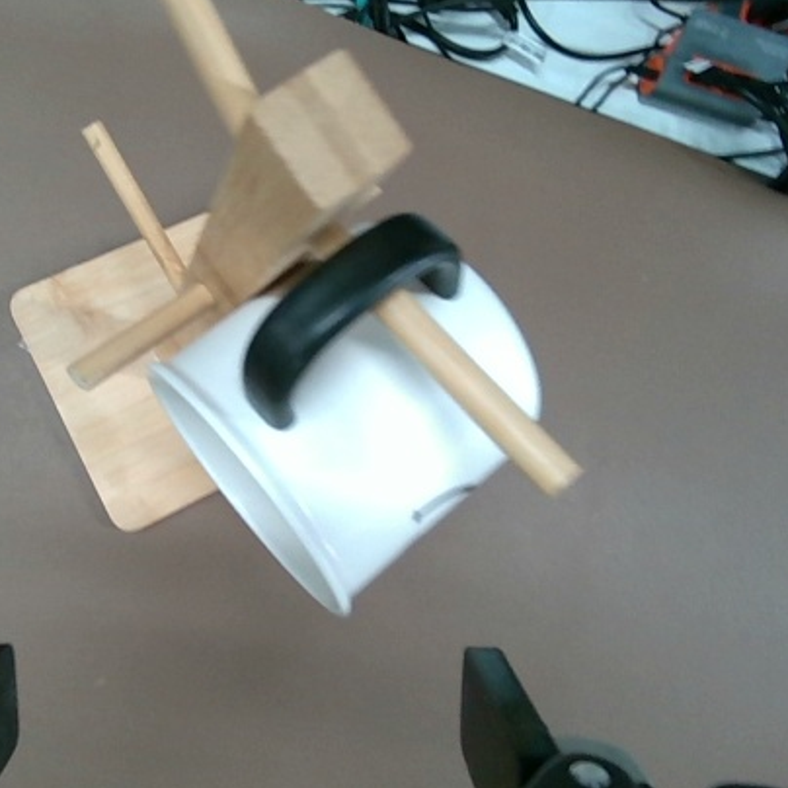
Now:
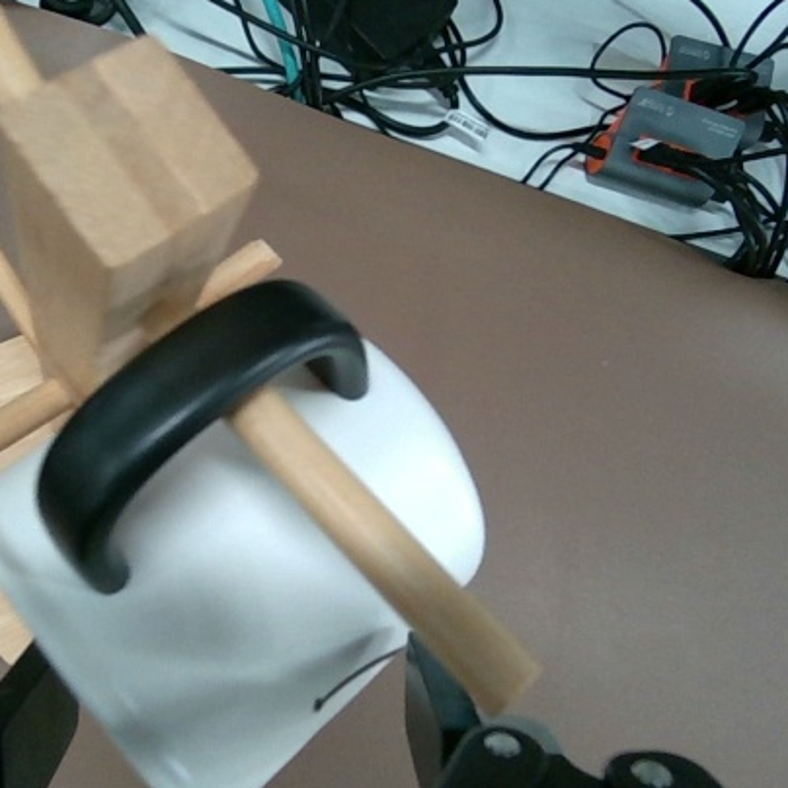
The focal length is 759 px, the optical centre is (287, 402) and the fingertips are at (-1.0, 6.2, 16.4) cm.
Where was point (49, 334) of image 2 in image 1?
[219, 249]
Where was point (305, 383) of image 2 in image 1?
[418, 286]
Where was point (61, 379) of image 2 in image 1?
[211, 283]
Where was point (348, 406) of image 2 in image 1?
[445, 304]
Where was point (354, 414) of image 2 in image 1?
[450, 309]
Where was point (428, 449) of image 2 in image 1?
[501, 335]
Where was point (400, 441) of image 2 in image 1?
[483, 328]
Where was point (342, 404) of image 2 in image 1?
[441, 302]
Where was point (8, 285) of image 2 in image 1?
[139, 207]
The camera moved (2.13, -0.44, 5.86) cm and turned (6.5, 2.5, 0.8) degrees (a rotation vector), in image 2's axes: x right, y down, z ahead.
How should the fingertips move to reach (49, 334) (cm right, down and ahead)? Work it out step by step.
In image 1: (219, 249)
Lens distortion: small
Corrected for the turn = (219, 249) rotated by (-6.5, -2.5, -0.8) degrees = (185, 338)
Shift in x = 185 - 49 = 136 px
Pixels from centre = 185 - 287 = -102 px
Depth = (focal length · move right - pixels from centre · move ahead) / shift = (759 · 2.13 - (-102) · 5.86) / 136 = (1616.67 - (-597.72)) / 136 = 2214.39 / 136 = 16.3 cm
Right of the camera = (x - centre x) · depth / focal length = (49 - 287) · 16.3 / 759 = -5.1 cm
Down from the camera = (y - centre y) · depth / focal length = (334 - 402) · 16.3 / 759 = -1.5 cm
From the fingertips = (right, down, depth) - fingertips = (-5.1, -1.5, 16.3) - (-1.0, 6.2, 16.4) = (-4.1, -7.7, -0.1) cm
If I closed now, would that point be between the fingertips? no
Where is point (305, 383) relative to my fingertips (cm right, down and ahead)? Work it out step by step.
In image 1: (418, 286)
Lens distortion: small
Corrected for the turn = (418, 286) rotated by (-6.5, -2.5, -0.8) degrees = (382, 372)
Shift in x = 382 - 305 = 77 px
Pixels from centre = 382 - 287 = 95 px
Depth = (focal length · move right - pixels from centre · move ahead) / shift = (759 · 2.13 - 95 · 5.86) / 77 = (1616.67 - 556.7) / 77 = 1059.97 / 77 = 13.8 cm
Right of the camera = (x - centre x) · depth / focal length = (305 - 287) · 13.8 / 759 = 0.3 cm
Down from the camera = (y - centre y) · depth / focal length = (383 - 402) · 13.8 / 759 = -0.3 cm
From the fingertips = (right, down, depth) - fingertips = (0.3, -0.3, 13.8) - (-1.0, 6.2, 16.4) = (1.3, -6.5, -2.6) cm
If I closed now, would that point be between the fingertips? no
